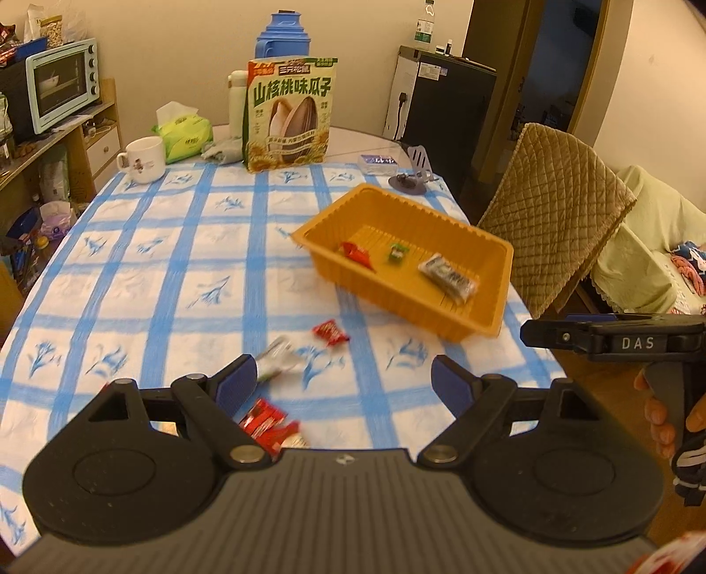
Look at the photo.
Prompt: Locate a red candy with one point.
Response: (330, 332)

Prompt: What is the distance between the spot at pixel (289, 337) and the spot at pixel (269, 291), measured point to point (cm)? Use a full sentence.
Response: Between the spot at pixel (289, 337) and the spot at pixel (269, 291), the distance is 8.0 cm.

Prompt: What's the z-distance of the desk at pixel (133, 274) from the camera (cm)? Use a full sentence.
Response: Relative to the camera, the desk at pixel (133, 274) sits at a depth of 40.8 cm.

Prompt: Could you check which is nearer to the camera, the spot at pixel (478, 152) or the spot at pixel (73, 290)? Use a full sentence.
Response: The spot at pixel (478, 152) and the spot at pixel (73, 290) differ in depth, and the closer of them is the spot at pixel (73, 290).

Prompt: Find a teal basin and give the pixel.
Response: I don't see any teal basin in this image.

